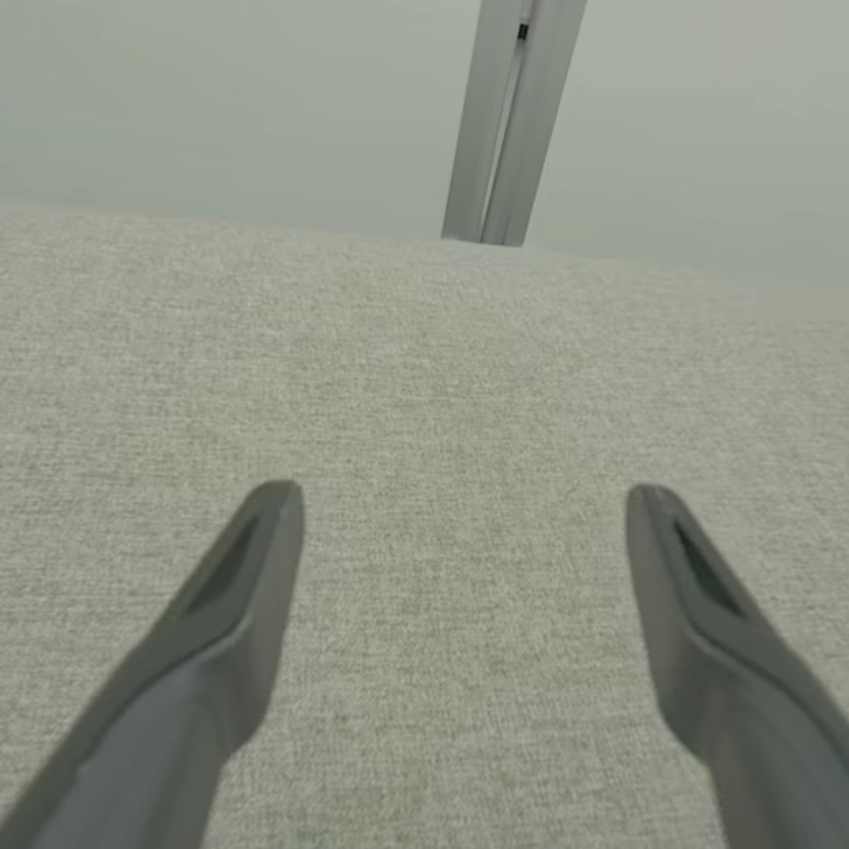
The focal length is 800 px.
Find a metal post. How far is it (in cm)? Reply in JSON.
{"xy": [524, 66], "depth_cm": 62.0}
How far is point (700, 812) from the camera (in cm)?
16.6
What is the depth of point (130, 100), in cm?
59.3
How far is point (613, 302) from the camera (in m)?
0.352
